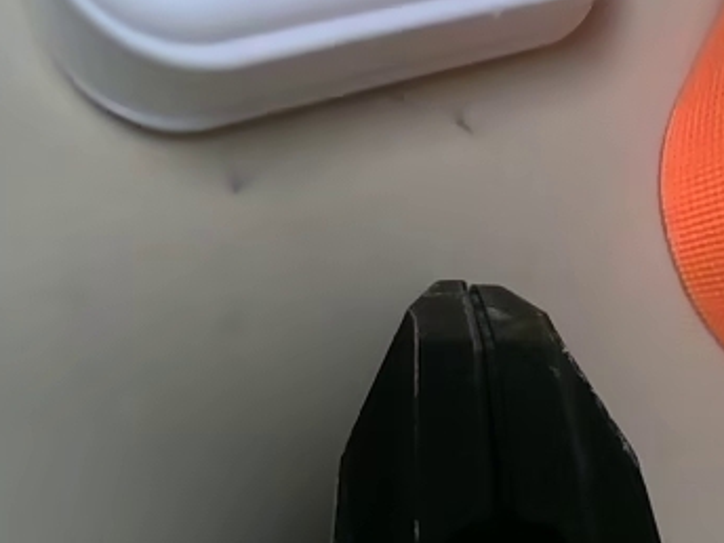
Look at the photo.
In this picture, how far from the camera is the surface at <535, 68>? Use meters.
About 0.138 m.

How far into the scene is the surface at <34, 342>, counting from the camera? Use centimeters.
About 10.6 cm.

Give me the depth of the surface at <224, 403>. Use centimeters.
Its depth is about 11.2 cm.

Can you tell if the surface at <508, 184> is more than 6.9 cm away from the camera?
Yes.

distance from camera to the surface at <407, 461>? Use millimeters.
Estimated at 86 mm.

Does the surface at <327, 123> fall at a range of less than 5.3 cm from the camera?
No.

